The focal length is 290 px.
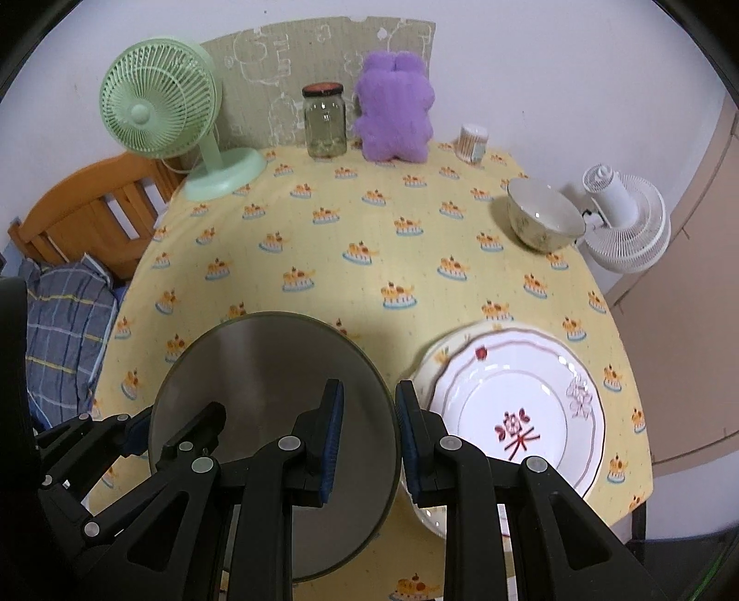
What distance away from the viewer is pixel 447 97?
1.400 feet

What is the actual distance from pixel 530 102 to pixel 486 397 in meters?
0.62

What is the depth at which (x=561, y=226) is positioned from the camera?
0.33 metres

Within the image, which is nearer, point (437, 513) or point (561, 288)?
point (437, 513)

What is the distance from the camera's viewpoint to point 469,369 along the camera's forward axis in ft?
0.71

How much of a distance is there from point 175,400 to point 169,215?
427 mm

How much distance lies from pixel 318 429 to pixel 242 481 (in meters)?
0.03

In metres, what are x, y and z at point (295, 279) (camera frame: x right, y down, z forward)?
(-0.081, -0.042, 0.315)

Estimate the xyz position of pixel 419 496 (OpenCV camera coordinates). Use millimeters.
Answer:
(14, 50, 67)

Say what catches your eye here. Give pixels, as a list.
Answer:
- small patterned bowl (543, 217)
- white fan (624, 222)

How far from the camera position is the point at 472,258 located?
13.26 inches

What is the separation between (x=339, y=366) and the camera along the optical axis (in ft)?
0.43

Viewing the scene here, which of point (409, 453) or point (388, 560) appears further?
point (388, 560)

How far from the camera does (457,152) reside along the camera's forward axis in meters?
0.48

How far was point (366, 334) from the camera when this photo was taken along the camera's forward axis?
0.28m

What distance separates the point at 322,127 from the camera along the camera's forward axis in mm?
400

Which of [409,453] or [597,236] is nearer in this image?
[409,453]

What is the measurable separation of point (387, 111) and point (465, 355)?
40.5 centimetres
